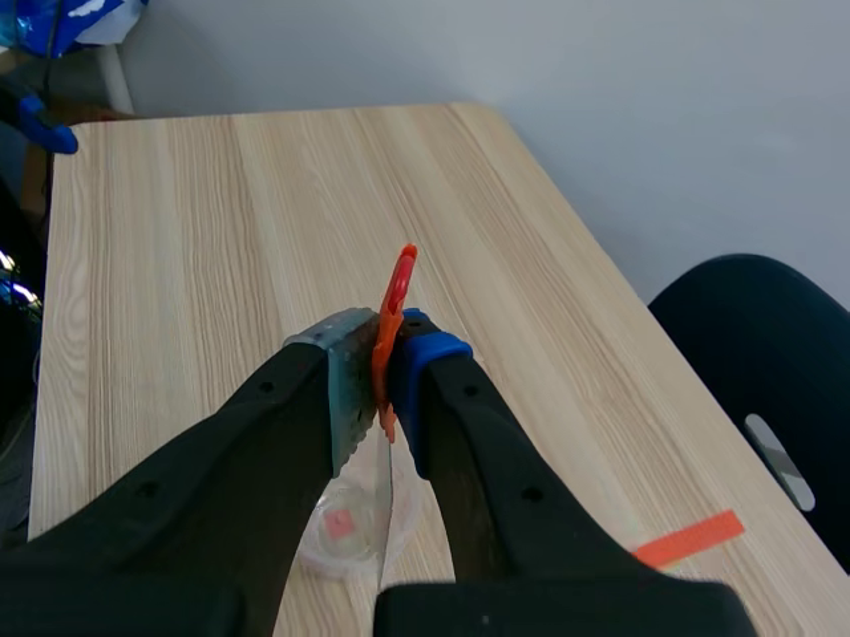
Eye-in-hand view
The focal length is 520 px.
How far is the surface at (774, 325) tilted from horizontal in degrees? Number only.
61
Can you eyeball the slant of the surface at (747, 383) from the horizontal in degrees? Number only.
81
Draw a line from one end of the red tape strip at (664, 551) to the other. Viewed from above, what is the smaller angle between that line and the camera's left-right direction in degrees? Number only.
19
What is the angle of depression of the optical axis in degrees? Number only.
52
